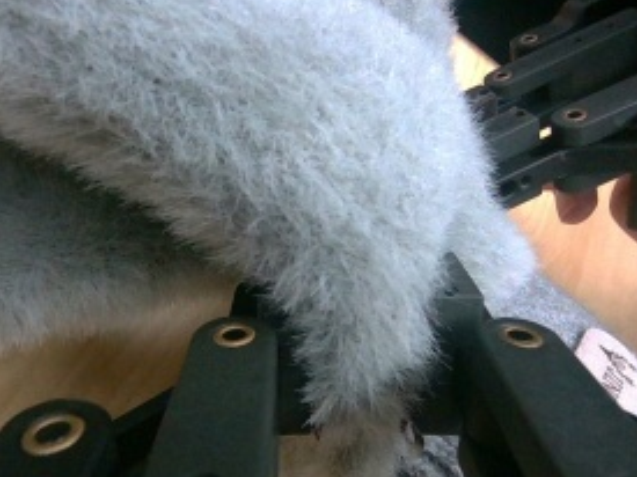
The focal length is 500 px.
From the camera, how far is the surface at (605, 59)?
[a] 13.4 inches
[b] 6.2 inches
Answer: b
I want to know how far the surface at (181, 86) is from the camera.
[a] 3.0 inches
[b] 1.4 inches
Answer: a
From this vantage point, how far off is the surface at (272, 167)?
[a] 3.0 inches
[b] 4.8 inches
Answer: a
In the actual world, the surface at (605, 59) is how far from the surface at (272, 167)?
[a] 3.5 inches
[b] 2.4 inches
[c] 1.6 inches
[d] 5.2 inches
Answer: d
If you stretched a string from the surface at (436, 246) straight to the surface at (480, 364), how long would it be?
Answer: 0.9 inches
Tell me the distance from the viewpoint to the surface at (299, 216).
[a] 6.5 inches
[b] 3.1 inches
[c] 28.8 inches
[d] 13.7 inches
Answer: b
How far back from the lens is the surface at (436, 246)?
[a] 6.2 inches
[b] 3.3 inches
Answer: b
